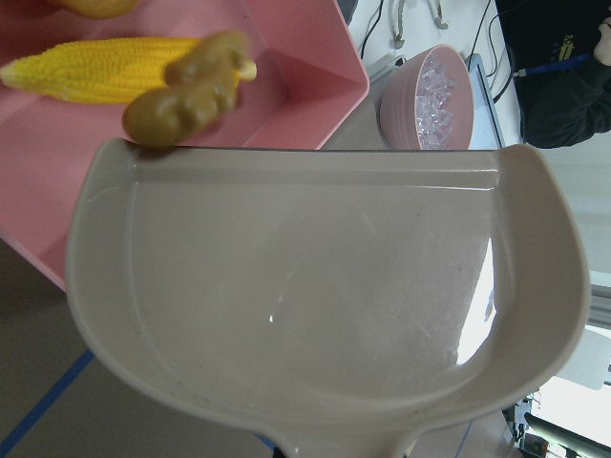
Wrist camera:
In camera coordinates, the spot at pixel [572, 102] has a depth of 113.6 cm.
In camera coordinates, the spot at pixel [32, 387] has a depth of 33.9 cm.
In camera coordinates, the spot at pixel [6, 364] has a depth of 32.4 cm.
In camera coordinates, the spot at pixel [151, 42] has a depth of 34.2 cm.
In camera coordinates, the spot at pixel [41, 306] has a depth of 33.8 cm.
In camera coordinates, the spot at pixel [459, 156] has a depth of 25.0 cm.
